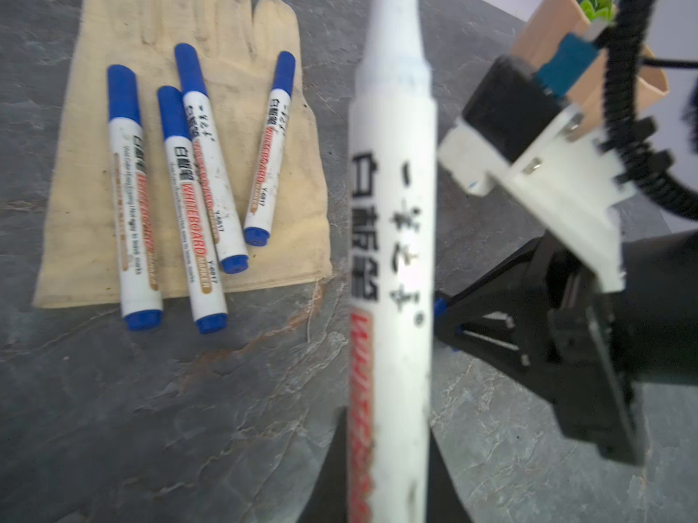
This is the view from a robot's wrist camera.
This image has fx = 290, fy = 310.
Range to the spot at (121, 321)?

15.0 cm.

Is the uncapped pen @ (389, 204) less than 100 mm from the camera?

Yep.

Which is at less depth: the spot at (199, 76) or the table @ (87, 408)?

The table @ (87, 408).

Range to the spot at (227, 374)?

15.5 cm.

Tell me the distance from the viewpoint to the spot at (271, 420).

15.4 cm.

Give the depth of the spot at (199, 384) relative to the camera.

15.0 cm.

